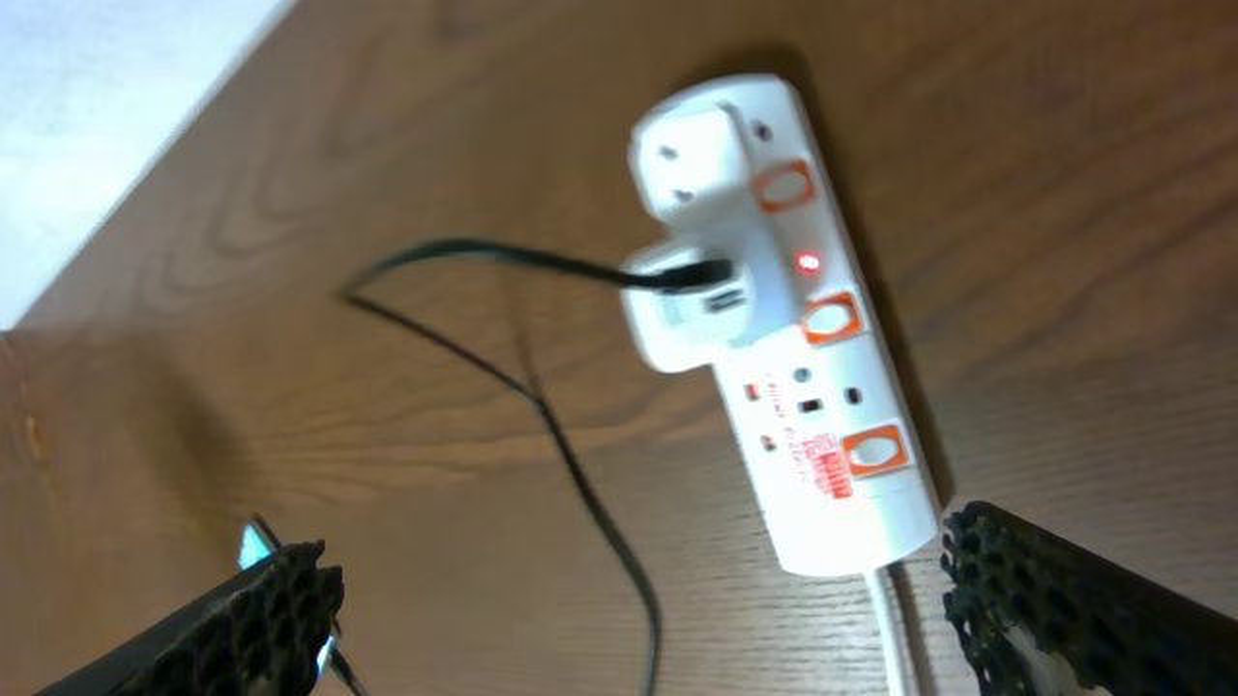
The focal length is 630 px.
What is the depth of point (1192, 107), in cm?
19.5
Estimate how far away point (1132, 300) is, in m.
0.21
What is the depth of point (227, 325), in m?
0.56
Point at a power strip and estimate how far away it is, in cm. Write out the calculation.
Location: (732, 182)
Endpoints: (675, 96), (840, 575)
Span in pixels = sqrt((840 - 675)^2 + (575 - 96)^2) = 507 px
Physical span: about 21.0 cm
Distance = focal length * physical span / span in pixels = 630 * 21.0 / 507 = 26.1 cm
